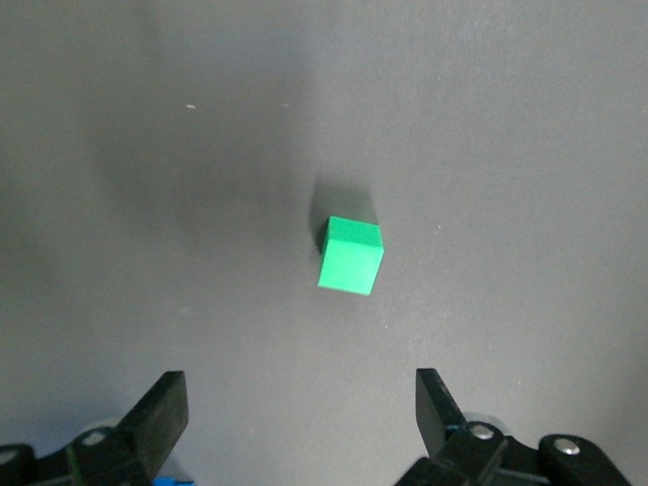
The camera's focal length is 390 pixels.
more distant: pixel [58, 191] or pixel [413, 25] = pixel [58, 191]
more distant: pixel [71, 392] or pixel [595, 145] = pixel [71, 392]
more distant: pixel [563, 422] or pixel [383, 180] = pixel [563, 422]
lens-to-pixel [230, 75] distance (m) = 0.226
